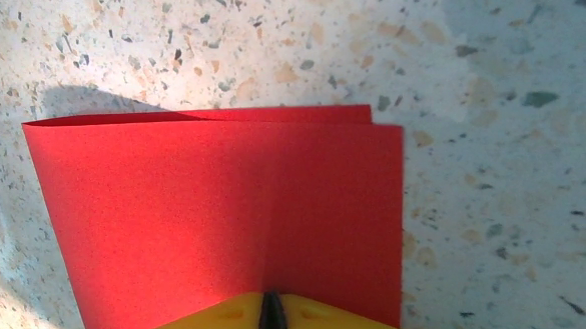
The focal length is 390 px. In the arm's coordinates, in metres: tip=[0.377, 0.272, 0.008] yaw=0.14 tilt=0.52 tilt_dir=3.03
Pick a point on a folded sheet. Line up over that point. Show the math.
Folded sheet: pixel (215, 212)
Spot straight below the gripper: (273, 310)
Error right in the picture ≈ -0.014 m
Error up in the picture ≈ 0.024 m
Picture right, in the arm's axes = (cos(yaw), sin(yaw)) = (cos(0.14), sin(0.14)) = (0.990, 0.140)
Picture up, in the arm's axes = (-sin(yaw), cos(yaw)) = (-0.140, 0.990)
Move = error right · picture right + error up · picture up = -0.014 · (0.990, 0.140) + 0.024 · (-0.140, 0.990) = (-0.017, 0.022) m
Target = tip + move = (0.377, 0.272) + (-0.017, 0.022) = (0.360, 0.294) m
Length of the move = √((-0.017)² + 0.022²) = 0.028 m
Lined up before the move (within 0.02 m)? 0.028 ≥ 0.02, so no
